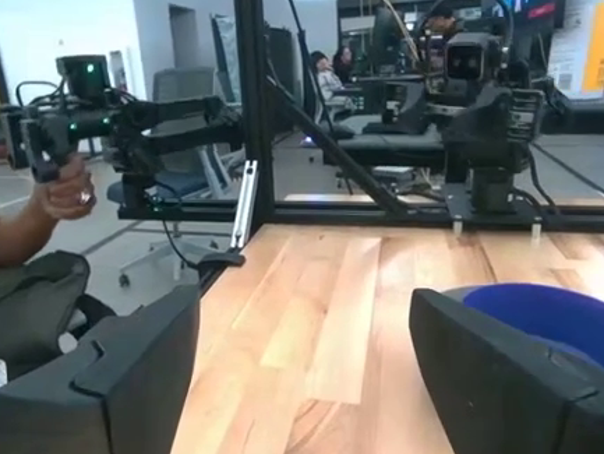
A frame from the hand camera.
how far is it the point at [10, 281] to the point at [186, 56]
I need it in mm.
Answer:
approx 4358 mm
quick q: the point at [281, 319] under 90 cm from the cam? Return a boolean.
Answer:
true
